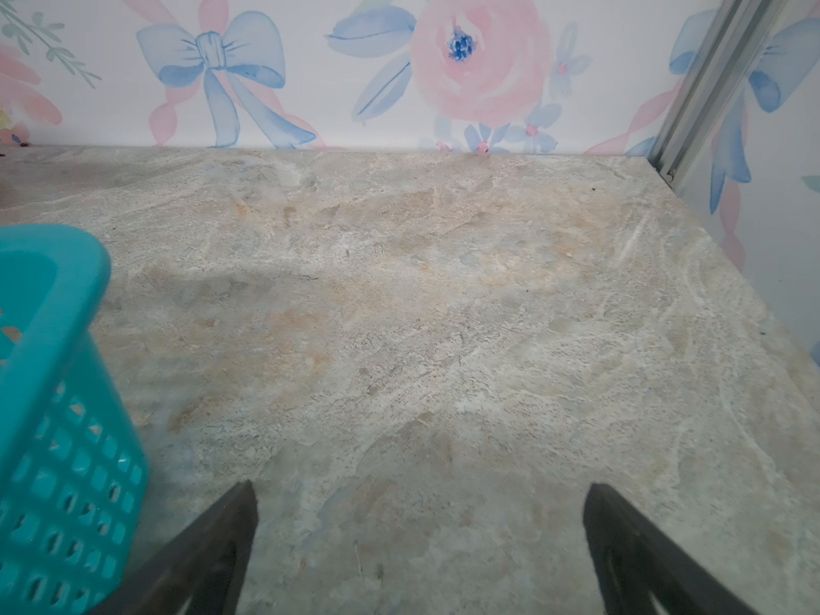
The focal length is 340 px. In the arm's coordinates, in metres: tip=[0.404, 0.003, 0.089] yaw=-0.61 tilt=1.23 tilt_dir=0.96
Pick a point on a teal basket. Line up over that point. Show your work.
Teal basket: at (52, 459)
Where the gripper would land: (428, 560)
Gap right in the image ≈ -0.117 m
Gap up in the image ≈ 0.011 m
Image right, in the arm's axes = (cos(yaw), sin(yaw)) = (cos(-0.61), sin(-0.61)) = (0.820, -0.573)
Image up, in the arm's axes = (-sin(yaw), cos(yaw)) = (0.573, 0.820)
Move = gap right × image right + gap up × image up = -0.117 × (0.820, -0.573) + 0.011 × (0.573, 0.820) = (-0.090, 0.076) m
Goal = tip + move = (0.404, 0.003) + (-0.090, 0.076) = (0.314, 0.079) m
Distance to move = √((-0.090)² + 0.076²) = 0.118 m
Lined up before the move (within 0.02 m)? 0.118 ≥ 0.02, so no
